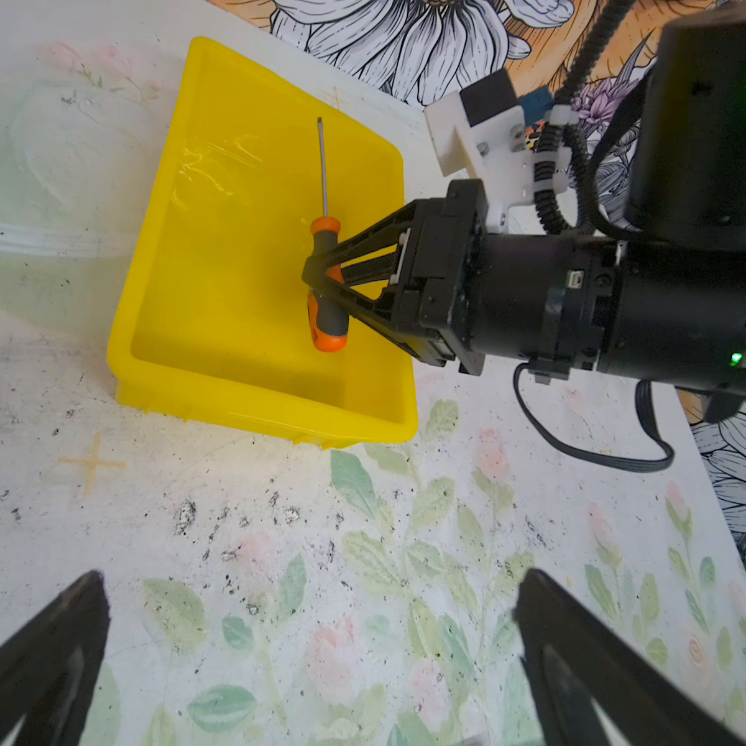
The screwdriver is at a depth of 25.0 centimetres.
With respect to the gripper tips, the lateral displacement of the screwdriver is 0.9 centimetres right.
